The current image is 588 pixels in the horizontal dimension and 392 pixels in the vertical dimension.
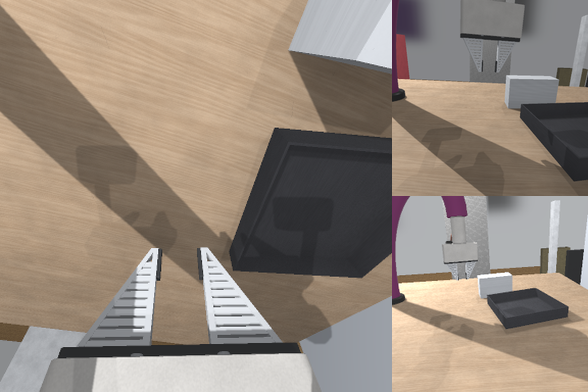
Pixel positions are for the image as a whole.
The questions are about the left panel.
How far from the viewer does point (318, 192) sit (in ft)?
0.822

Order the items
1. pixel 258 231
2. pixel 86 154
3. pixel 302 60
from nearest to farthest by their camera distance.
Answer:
pixel 302 60 → pixel 86 154 → pixel 258 231

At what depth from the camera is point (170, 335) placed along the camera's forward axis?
54.3 cm

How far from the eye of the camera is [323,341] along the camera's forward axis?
2.183 feet

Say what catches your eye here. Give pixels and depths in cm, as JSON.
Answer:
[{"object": "tray", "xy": [336, 202], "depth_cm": 26.2}]

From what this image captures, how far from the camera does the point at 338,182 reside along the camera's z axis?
0.243m

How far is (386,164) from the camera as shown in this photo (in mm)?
231

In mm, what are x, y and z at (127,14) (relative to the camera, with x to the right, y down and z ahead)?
(-50, -131, 143)

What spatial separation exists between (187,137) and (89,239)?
0.213 metres

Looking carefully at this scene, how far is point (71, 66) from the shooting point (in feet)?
0.525

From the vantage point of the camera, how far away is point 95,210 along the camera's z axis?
0.258 metres

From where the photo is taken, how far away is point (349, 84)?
182mm

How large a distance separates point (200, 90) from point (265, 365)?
0.185 m

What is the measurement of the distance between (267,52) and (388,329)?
27.72 inches

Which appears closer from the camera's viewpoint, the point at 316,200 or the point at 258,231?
the point at 316,200

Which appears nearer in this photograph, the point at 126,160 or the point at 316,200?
the point at 126,160

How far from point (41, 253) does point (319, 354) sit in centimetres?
83.4

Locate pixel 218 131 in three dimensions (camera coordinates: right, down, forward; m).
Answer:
(0.022, -0.063, 0.201)
